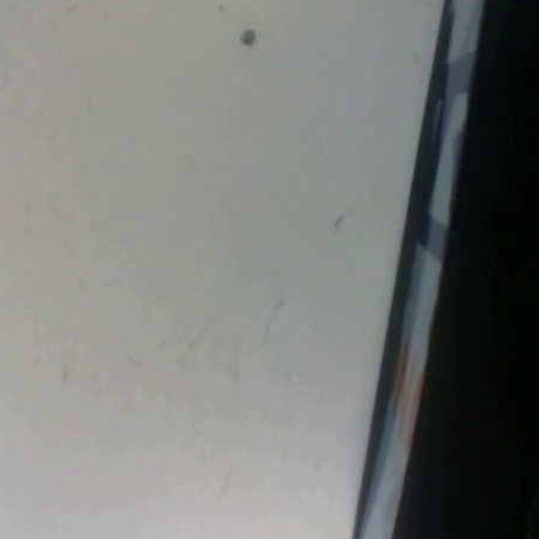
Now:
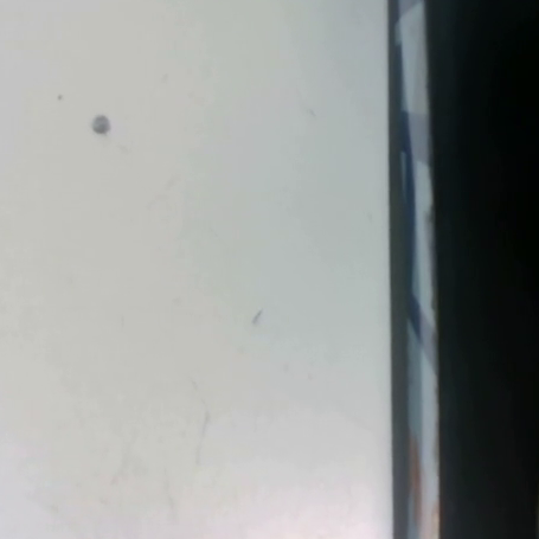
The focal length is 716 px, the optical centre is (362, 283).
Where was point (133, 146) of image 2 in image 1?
[270, 60]
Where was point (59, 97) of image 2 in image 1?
[220, 9]
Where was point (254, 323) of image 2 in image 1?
[336, 229]
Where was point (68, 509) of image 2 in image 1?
[146, 362]
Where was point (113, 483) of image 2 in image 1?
[189, 346]
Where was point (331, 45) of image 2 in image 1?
[446, 9]
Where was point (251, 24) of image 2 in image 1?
out of view
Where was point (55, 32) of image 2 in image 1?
out of view
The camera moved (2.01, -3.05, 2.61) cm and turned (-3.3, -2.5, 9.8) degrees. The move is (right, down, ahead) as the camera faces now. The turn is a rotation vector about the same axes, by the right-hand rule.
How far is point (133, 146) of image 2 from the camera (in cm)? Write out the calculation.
Same point in image 1: (270, 60)
Lens distortion: small
Corrected for the turn = (270, 60) rotated by (3.3, 2.5, -9.8) degrees = (259, 32)
Shift in x = 259 − 133 = 126 px
Pixels from centre = 259 − 362 = -103 px
Depth = (focal length × move right − pixels from centre × move ahead) ÷ shift = (716 × 2.01 − (-103) × 2.61) ÷ 126 = (1439.16 − (-268.83)) ÷ 126 = 1707.99 ÷ 126 = 13.6 cm
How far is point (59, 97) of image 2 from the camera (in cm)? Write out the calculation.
Same point in image 1: (220, 9)
Lens distortion: small
Corrected for the turn = (220, 9) rotated by (3.3, 2.5, -9.8) degrees = (201, -10)
Shift in x = 201 − 59 = 142 px
Pixels from centre = 201 − 362 = -161 px
Depth = (focal length × move right − pixels from centre × move ahead) ÷ shift = (716 × 2.01 − (-161) × 2.61) ÷ 142 = (1439.16 − (-420.21)) ÷ 142 = 1859.37 ÷ 142 = 13.1 cm
